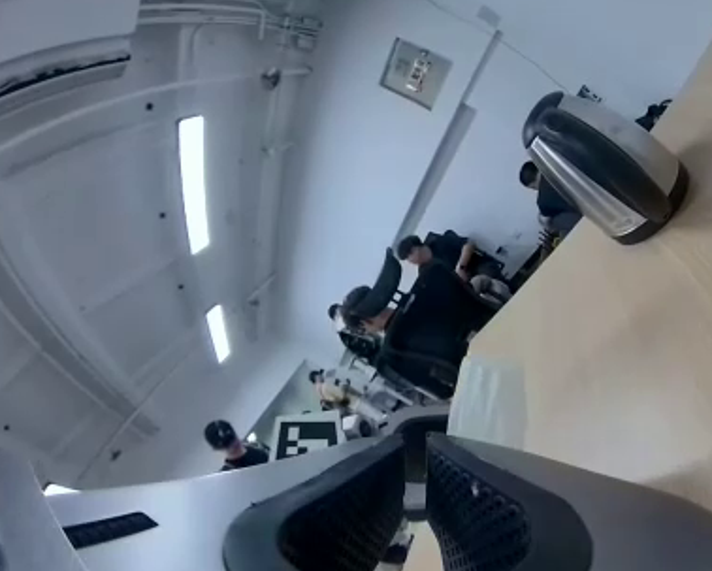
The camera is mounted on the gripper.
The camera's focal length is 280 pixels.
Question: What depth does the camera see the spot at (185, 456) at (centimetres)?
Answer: Approximately 381.7 centimetres.

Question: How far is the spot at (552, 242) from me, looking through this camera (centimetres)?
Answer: Approximately 171.0 centimetres.

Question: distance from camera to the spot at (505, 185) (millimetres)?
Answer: Approximately 2302 millimetres.

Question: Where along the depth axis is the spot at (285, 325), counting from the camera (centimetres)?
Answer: Approximately 519.3 centimetres.

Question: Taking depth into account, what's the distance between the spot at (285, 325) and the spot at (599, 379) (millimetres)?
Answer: Approximately 5232 millimetres.

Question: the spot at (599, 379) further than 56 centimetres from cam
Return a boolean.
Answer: False

